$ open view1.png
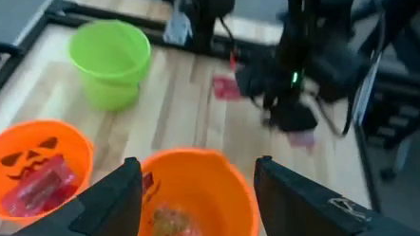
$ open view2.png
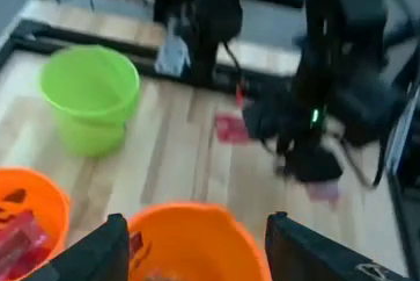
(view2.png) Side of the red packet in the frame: left.
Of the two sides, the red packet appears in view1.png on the left.
